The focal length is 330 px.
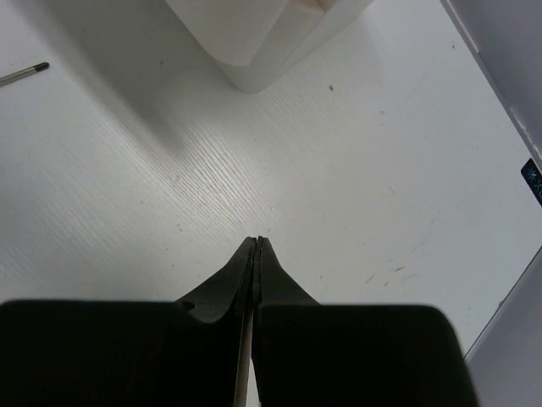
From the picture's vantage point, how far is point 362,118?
0.396m

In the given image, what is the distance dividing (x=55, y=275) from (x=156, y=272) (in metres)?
0.085

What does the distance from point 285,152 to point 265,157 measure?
0.024 meters

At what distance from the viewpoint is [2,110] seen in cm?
27.8

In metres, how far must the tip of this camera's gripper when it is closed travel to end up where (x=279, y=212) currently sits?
0.211

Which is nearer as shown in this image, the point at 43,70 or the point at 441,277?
the point at 43,70

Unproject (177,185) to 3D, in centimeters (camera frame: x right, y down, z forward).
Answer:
(-9.2, -2.3, 32.5)

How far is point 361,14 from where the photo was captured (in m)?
0.398

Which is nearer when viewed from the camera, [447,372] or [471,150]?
[447,372]

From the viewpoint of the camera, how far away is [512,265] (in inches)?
18.74

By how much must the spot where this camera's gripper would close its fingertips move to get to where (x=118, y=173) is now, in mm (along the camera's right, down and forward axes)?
(-136, -49, 158)

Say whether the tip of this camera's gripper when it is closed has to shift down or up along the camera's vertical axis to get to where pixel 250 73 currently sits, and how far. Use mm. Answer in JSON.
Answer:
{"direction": "up", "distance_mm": 146}

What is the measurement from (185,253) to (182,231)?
0.022m

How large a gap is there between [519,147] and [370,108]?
26.4 cm

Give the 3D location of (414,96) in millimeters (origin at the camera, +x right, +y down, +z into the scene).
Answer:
(184, -144, 423)

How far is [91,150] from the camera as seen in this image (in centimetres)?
30.0

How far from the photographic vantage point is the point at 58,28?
293 mm

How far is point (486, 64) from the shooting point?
47.7 centimetres

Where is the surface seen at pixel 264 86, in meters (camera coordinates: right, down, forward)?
(-0.007, -0.128, 0.346)

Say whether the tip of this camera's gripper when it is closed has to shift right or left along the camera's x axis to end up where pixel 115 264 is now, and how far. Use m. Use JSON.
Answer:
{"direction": "left", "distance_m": 0.138}

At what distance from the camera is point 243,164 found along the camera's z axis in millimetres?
347

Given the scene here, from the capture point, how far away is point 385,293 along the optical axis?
1.322 ft

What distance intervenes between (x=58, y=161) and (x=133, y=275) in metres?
0.122

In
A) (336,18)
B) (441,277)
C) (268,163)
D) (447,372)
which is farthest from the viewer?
(441,277)

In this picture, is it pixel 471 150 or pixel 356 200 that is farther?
pixel 471 150

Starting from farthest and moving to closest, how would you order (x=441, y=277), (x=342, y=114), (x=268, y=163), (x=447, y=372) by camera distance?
(x=441, y=277) → (x=342, y=114) → (x=268, y=163) → (x=447, y=372)

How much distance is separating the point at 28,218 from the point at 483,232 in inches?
21.15
